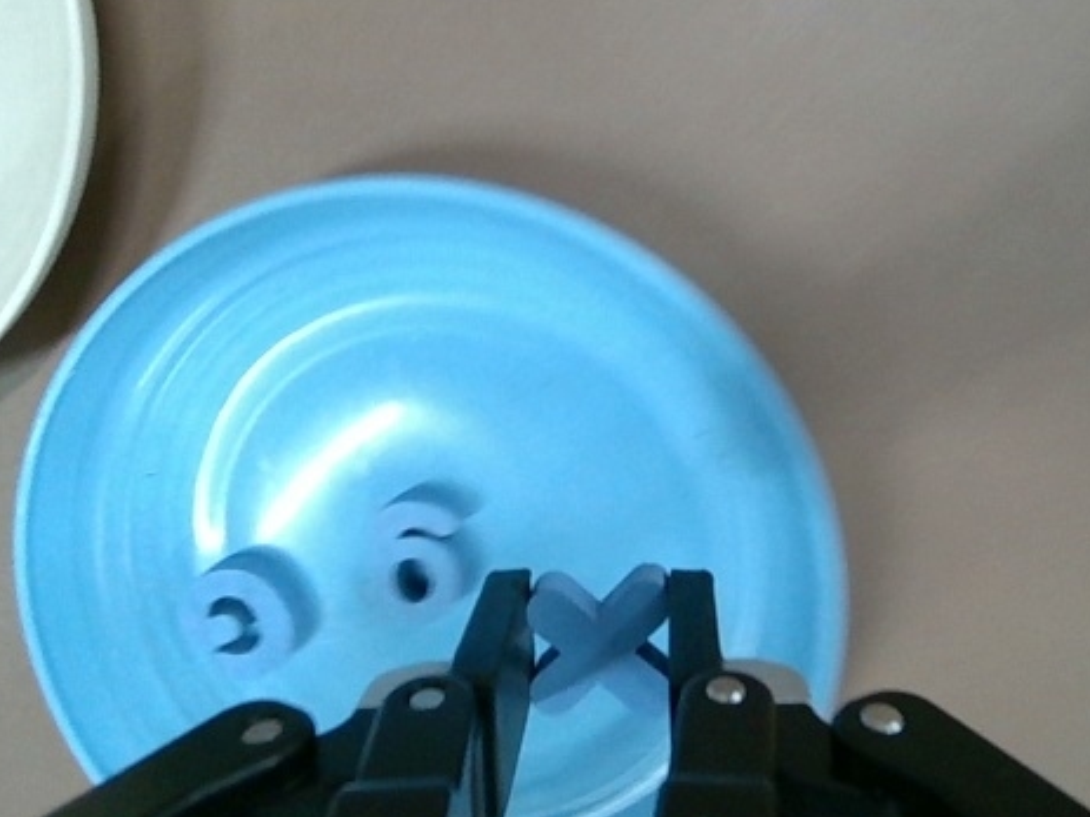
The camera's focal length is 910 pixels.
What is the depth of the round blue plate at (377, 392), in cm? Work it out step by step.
Actual size ~ 18.6 cm
Edge pixels: (20, 499), (796, 421)
Size in pixels = sqrt((796 - 20)**2 + (499 - 421)**2) = 780 px
Distance = focal length * actual size / size in pixels = 910 * 18.6 / 780 = 21.7 cm
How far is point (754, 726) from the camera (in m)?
0.110
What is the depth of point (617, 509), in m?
0.227
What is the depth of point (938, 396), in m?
0.223
